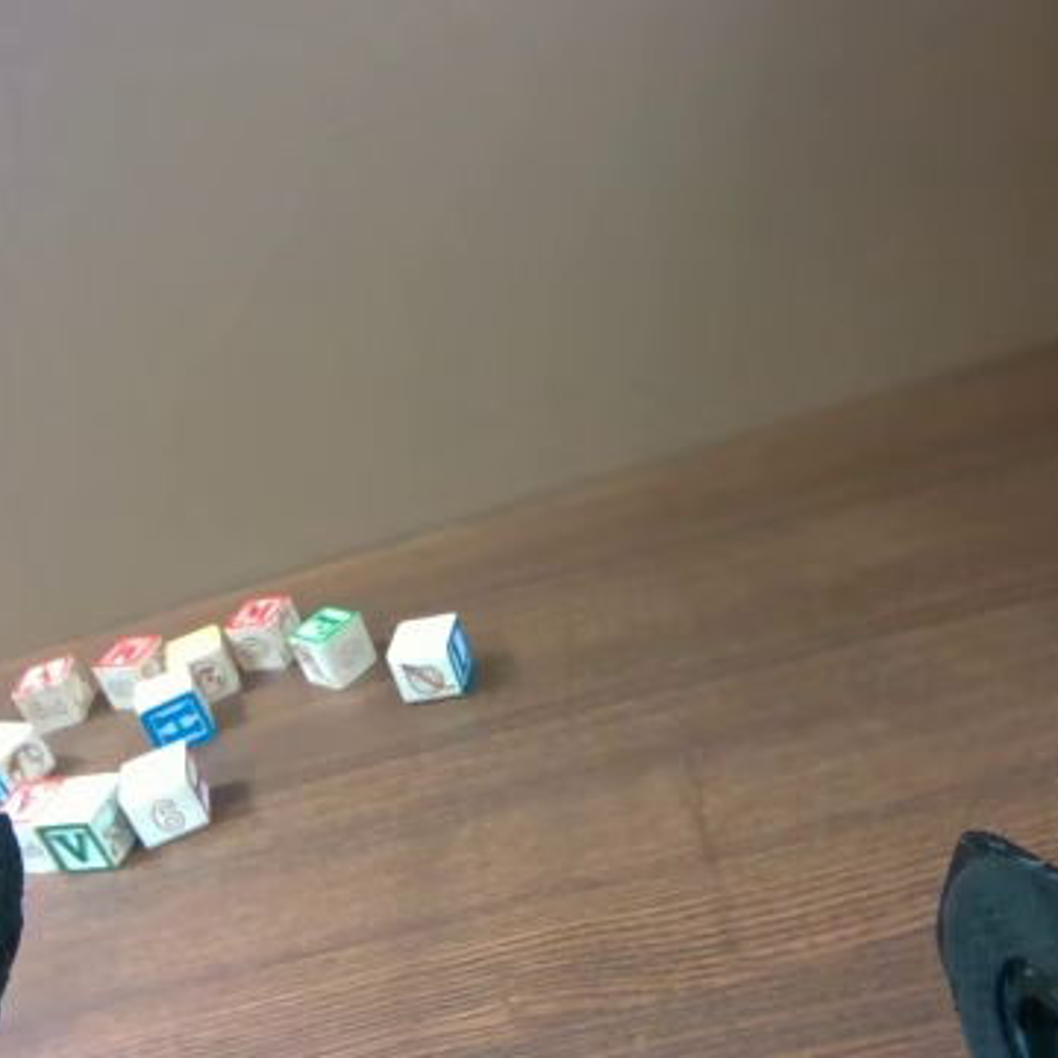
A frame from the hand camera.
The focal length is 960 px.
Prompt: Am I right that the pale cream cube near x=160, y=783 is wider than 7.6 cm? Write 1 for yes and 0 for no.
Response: 0

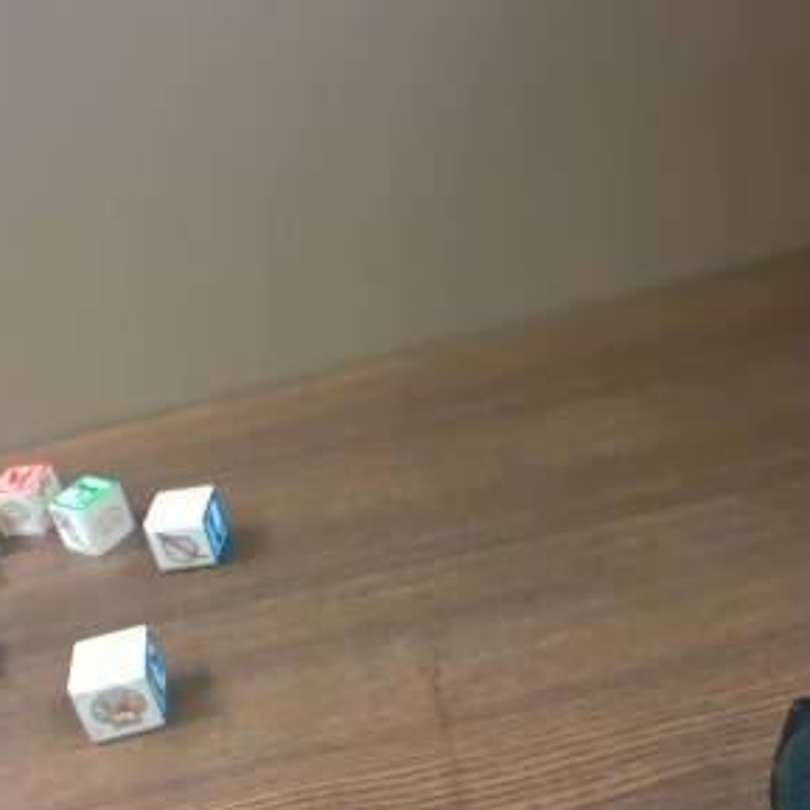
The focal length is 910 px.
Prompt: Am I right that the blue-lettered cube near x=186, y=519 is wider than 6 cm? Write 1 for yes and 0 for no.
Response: 0

